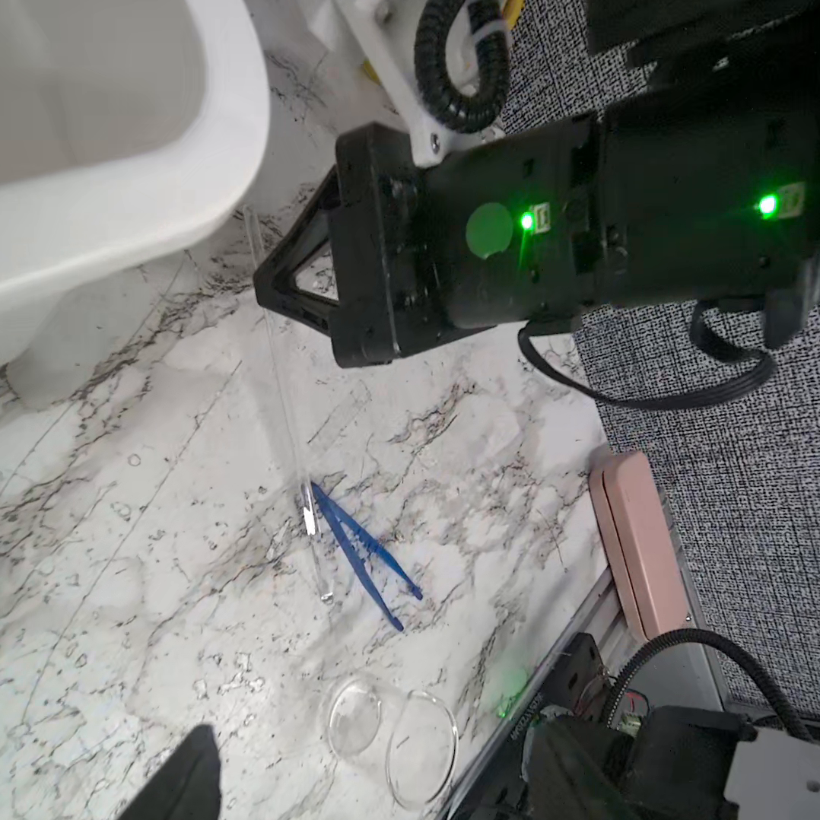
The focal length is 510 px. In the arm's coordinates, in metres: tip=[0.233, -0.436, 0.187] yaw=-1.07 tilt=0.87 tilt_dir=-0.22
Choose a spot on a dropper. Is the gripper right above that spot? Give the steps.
Dropper: at (289, 413)
Where the gripper would land: (367, 757)
Error right in the picture ≈ 0.079 m, ignoring height (the point only appears left of the landing spot because of the viewpoint)
Error up in the picture ≈ 0.105 m
Picture right, in the arm's axes = (cos(yaw), sin(yaw)) = (cos(-1.07), sin(-1.07)) = (0.480, -0.877)
Picture up, in the arm's axes = (-sin(yaw), cos(yaw)) = (0.877, 0.480)
Move = error right · picture right + error up · picture up = 0.079 · (0.480, -0.877) + 0.105 · (0.877, 0.480) = (0.130, -0.019) m
Goal = tip + move = (0.233, -0.436) + (0.130, -0.019) = (0.363, -0.455) m
Distance to move = √(0.130² + (-0.019)²) = 0.131 m
Lined up (within 0.02 m)? 0.131 ≥ 0.02, so no
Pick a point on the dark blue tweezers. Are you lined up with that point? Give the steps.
Dark blue tweezers: at (357, 564)
Where the gripper would land: (367, 757)
Error right in the picture ≈ 0.125 m
Error up in the picture ≈ 0.025 m
Picture right, in the arm's axes = (cos(yaw), sin(yaw)) = (cos(-1.07), sin(-1.07)) = (0.480, -0.877)
Picture up, in the arm's axes = (-sin(yaw), cos(yaw)) = (0.877, 0.480)
Move = error right · picture right + error up · picture up = 0.125 · (0.480, -0.877) + 0.025 · (0.877, 0.480) = (0.082, -0.098) m
Goal = tip + move = (0.233, -0.436) + (0.082, -0.098) = (0.315, -0.534) m
Distance to move = √(0.082² + (-0.098)²) = 0.128 m
Lined up (within 0.02 m)? 0.128 ≥ 0.02, so no
